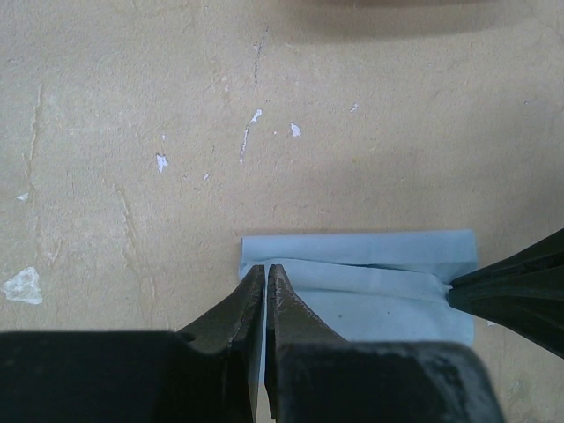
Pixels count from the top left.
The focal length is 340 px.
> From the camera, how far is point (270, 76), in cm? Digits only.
18.3
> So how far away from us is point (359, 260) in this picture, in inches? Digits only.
7.4
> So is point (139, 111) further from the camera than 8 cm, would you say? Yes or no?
Yes.
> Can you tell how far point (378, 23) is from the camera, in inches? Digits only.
7.7
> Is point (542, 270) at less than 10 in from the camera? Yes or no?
Yes.
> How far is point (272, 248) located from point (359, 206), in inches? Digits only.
2.1
